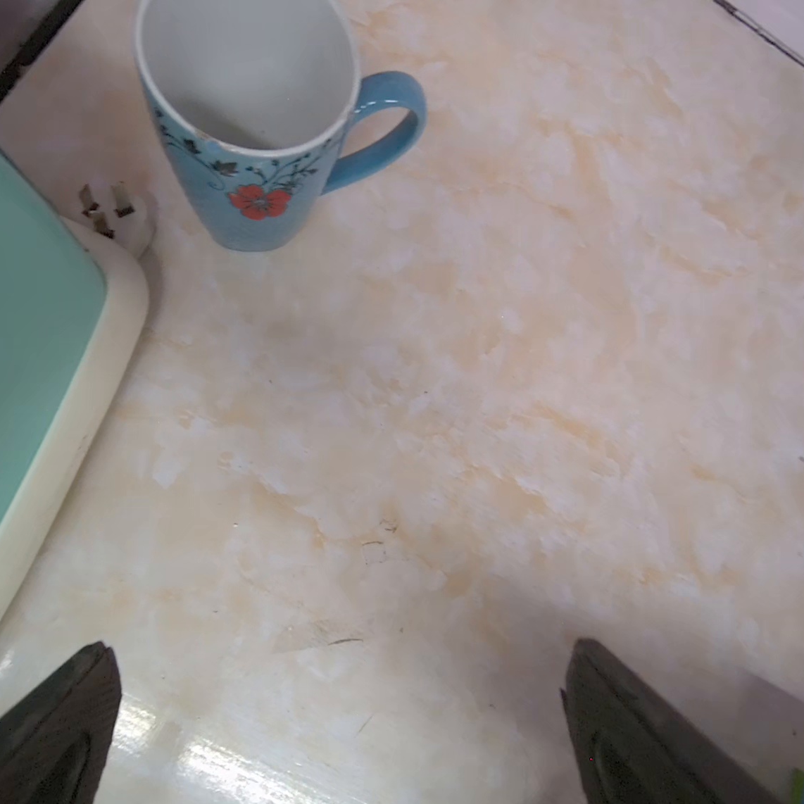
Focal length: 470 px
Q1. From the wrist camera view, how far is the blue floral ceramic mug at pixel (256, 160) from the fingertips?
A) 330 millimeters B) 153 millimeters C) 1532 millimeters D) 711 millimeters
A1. B)

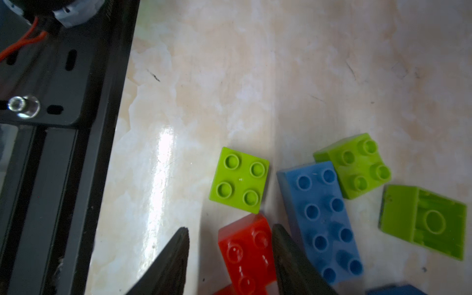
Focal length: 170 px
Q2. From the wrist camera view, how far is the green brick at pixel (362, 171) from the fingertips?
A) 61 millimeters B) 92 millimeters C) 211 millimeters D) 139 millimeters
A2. B)

